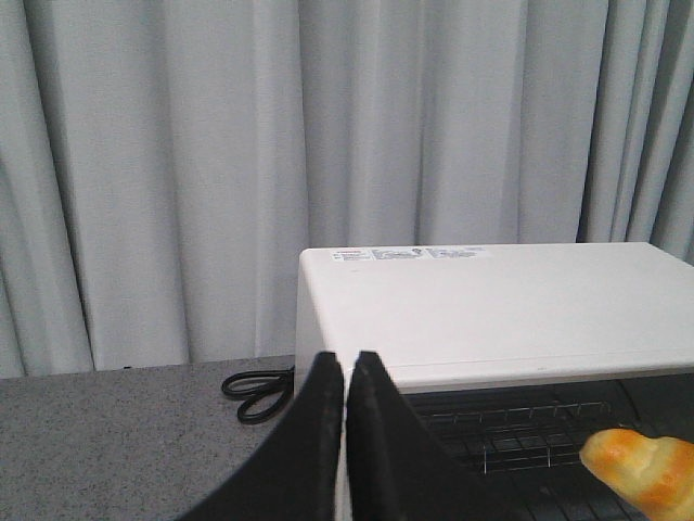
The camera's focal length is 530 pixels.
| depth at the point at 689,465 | 30.4cm. |
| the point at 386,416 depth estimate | 8.4cm. |
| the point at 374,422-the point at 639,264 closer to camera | The point at 374,422. |
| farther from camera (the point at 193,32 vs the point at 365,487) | The point at 193,32. |
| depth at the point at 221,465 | 50.2cm. |
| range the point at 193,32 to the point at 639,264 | 48.5cm. |
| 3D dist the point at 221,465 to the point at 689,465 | 37.8cm. |
